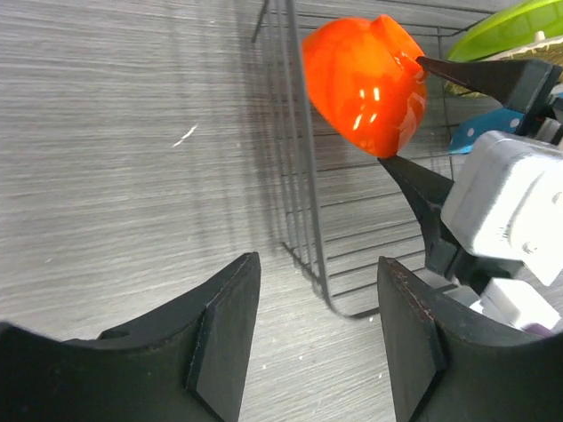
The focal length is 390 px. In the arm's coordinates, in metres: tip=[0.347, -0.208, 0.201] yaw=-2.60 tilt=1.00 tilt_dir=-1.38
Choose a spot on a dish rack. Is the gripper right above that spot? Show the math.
Dish rack: pixel (350, 224)
Going straight down, the gripper lands at: (211, 244)
Offset right in the image ~ 0.131 m
Offset up in the image ~ 0.017 m
Image right, in the arm's axes = (cos(yaw), sin(yaw)) = (cos(-2.60), sin(-2.60)) = (-0.857, -0.516)
Image up, in the arm's axes = (-sin(yaw), cos(yaw)) = (0.516, -0.857)
Move = offset right * image right + offset up * image up = 0.131 * (-0.857, -0.516) + 0.017 * (0.516, -0.857) = (-0.103, -0.082) m
Target = tip + move = (0.347, -0.208) + (-0.103, -0.082) = (0.244, -0.290) m
Distance to move = sqrt((-0.103)**2 + (-0.082)**2) = 0.132 m
Lined up (within 0.02 m)? 0.132 >= 0.02, so no
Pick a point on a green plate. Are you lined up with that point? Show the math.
Green plate: pixel (505, 31)
Going straight down, the gripper lands at: (211, 244)
Offset right in the image ~ 0.218 m
Offset up in the image ~ 0.179 m
Image right, in the arm's axes = (cos(yaw), sin(yaw)) = (cos(-2.60), sin(-2.60)) = (-0.857, -0.516)
Image up, in the arm's axes = (-sin(yaw), cos(yaw)) = (0.516, -0.857)
Move = offset right * image right + offset up * image up = 0.218 * (-0.857, -0.516) + 0.179 * (0.516, -0.857) = (-0.094, -0.266) m
Target = tip + move = (0.347, -0.208) + (-0.094, -0.266) = (0.253, -0.474) m
Distance to move = sqrt((-0.094)**2 + (-0.266)**2) = 0.282 m
Lined up (within 0.02 m)? 0.282 >= 0.02, so no
